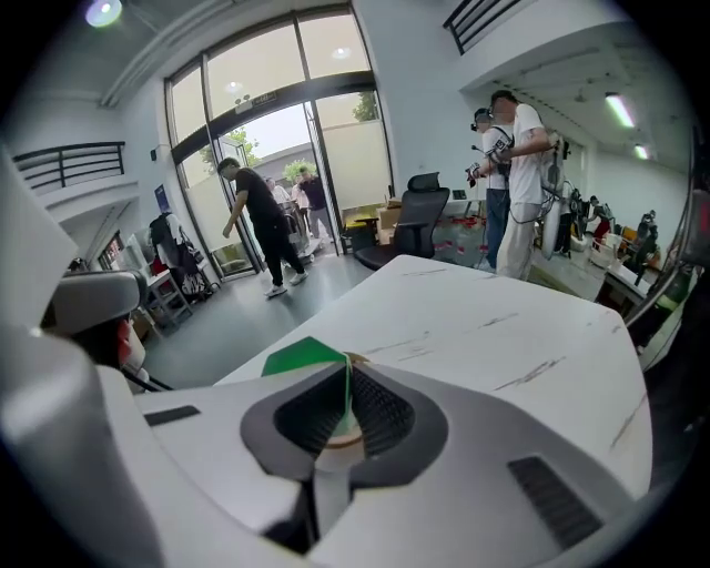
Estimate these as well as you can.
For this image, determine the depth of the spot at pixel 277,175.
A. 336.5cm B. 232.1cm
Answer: B
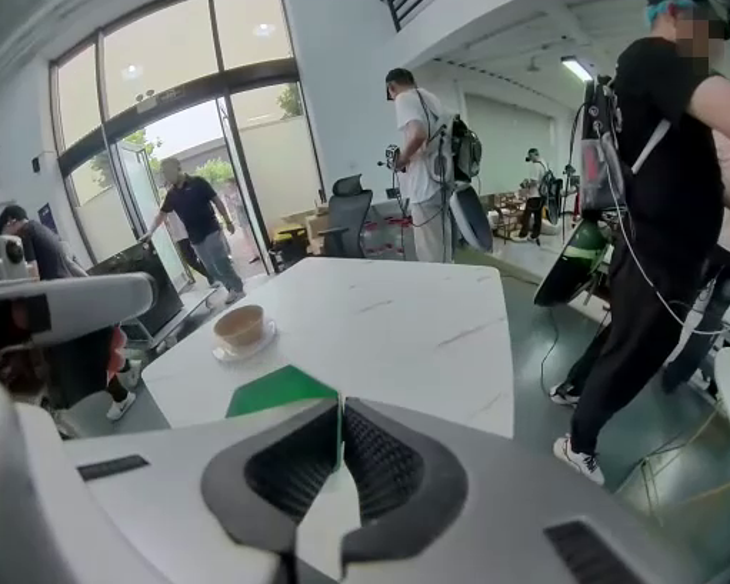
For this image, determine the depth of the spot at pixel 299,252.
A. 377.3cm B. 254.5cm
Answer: B
